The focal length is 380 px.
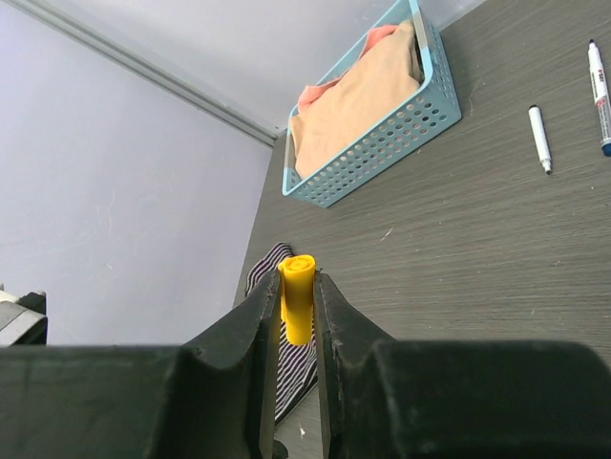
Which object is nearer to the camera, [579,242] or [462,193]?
[579,242]

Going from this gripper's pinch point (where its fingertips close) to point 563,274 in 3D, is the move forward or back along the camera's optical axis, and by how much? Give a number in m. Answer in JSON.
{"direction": "forward", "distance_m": 0.168}

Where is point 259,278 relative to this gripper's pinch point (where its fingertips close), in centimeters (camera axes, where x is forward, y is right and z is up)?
(55.4, -7.5, -6.6)

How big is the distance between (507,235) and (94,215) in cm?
72.3

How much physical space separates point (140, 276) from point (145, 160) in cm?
25.4

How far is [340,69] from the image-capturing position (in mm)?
633

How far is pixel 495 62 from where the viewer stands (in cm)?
46.2

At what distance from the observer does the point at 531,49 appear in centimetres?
42.6

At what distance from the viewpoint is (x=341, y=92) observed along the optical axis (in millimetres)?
604

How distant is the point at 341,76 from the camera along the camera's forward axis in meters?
0.64

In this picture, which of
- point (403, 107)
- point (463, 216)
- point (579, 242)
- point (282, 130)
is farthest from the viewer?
point (282, 130)

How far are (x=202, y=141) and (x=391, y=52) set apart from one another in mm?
527

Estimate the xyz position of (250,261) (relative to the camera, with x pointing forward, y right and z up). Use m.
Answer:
(0.828, -0.110, -0.061)

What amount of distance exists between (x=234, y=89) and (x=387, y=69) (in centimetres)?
45.9

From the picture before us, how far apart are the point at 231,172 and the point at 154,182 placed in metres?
0.19

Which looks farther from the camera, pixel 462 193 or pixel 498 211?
pixel 462 193

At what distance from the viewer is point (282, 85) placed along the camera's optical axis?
82.2cm

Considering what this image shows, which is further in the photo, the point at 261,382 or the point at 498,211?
the point at 498,211

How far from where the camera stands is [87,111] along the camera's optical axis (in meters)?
0.76

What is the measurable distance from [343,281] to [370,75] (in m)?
0.31

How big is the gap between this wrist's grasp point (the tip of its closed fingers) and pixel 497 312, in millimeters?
282

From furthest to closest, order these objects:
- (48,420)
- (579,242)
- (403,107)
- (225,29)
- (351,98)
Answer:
(225,29)
(351,98)
(403,107)
(579,242)
(48,420)

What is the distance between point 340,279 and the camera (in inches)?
21.87

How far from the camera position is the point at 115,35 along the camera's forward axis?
0.78 metres

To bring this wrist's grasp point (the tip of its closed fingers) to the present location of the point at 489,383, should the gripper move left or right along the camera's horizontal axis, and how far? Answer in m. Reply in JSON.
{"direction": "right", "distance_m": 0.018}

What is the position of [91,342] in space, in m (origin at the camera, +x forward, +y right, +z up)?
(0.707, -0.398, -0.207)

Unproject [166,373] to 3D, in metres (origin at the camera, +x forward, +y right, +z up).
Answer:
(0.034, -0.012, -0.013)
